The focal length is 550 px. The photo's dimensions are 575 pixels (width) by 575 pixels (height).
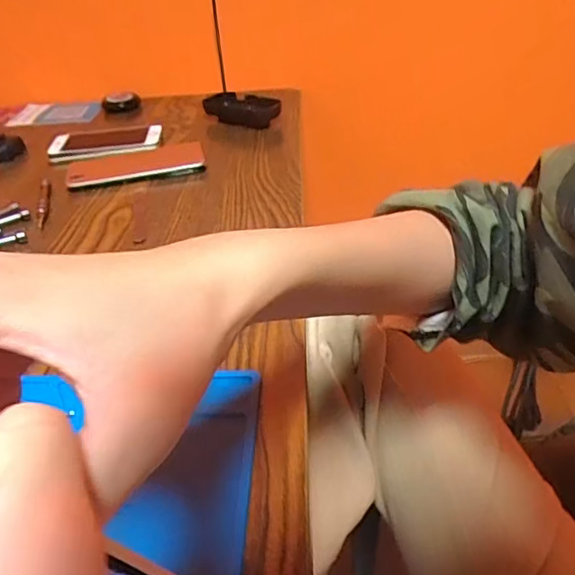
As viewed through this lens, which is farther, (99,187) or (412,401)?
(99,187)

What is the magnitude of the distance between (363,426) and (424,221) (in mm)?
215

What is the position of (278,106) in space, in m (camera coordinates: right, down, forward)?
(-0.011, -0.242, 0.743)

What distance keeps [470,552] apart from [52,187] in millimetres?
530

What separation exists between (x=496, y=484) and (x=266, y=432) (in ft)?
0.777

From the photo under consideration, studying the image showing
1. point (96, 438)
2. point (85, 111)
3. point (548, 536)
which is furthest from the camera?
point (85, 111)

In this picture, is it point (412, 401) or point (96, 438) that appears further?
point (412, 401)

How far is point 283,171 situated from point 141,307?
0.465 meters

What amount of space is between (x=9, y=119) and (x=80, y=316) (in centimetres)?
83.3

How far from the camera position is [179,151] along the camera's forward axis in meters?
0.654

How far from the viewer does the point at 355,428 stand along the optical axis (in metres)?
0.459

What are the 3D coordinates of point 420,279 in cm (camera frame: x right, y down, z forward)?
(7.1, -0.4, 29.7)

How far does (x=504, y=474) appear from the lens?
0.455m

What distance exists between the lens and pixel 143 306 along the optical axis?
0.517 feet

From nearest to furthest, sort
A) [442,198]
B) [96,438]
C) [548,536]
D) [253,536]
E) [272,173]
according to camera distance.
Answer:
[96,438]
[253,536]
[442,198]
[548,536]
[272,173]

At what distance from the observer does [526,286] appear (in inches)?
12.33

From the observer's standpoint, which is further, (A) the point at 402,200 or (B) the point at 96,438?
(A) the point at 402,200

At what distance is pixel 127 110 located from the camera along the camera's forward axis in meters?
0.838

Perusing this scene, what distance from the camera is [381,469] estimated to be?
461 millimetres

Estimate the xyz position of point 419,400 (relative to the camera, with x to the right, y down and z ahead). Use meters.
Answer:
(0.110, 0.094, 0.461)

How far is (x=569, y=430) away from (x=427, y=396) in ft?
0.882

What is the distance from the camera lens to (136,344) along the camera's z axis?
0.484 ft

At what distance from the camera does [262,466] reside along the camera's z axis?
299 mm
